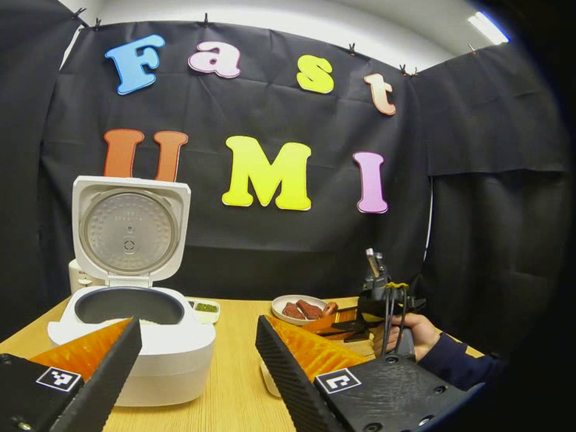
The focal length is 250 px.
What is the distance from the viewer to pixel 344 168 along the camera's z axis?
99.5 cm

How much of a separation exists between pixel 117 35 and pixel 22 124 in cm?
65.8

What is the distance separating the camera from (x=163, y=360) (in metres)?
0.204

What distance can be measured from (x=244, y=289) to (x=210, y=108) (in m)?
0.794

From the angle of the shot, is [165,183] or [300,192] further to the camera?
[300,192]

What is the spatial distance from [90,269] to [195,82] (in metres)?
0.868

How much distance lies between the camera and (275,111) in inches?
36.42

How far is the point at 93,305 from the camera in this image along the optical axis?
1.042 ft

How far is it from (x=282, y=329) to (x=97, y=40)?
52.39 inches

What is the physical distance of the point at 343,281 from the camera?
978mm

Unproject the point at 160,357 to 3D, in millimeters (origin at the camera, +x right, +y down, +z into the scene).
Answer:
(-122, 178, 202)

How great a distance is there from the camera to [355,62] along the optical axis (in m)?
1.040

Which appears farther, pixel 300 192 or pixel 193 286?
pixel 300 192

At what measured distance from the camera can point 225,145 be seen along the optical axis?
86.4cm

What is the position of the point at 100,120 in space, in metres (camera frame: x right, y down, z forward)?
(-0.666, -0.421, 0.668)

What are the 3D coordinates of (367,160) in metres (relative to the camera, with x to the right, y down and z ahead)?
(0.353, -0.259, 1.010)

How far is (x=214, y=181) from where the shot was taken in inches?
33.60

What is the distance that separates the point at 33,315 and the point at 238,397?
0.846 metres

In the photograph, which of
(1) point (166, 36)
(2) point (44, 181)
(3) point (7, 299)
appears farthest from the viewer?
(1) point (166, 36)

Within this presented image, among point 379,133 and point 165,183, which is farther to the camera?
point 379,133

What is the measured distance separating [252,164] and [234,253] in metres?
0.377

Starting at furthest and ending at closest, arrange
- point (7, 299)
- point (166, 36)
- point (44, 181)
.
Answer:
point (166, 36) → point (44, 181) → point (7, 299)

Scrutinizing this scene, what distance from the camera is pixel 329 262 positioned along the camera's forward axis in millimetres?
967
